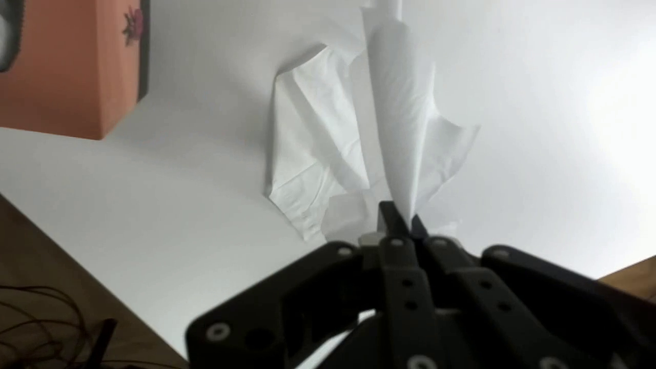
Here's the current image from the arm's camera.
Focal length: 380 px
> How far off is point (181, 28) from the tissue @ (402, 103)?
A. 11.1 in B. 52.9 in C. 115.6 in D. 24.2 in
A.
> Can you tell how far the tissue @ (402, 103) is from the camera?
A. 1.8 in B. 3.3 in C. 5.8 in
C.
> How far away does point (195, 294) sit from the point where this was shot?
A. 11.8 in B. 56.7 in C. 19.9 in D. 33.6 in
C.
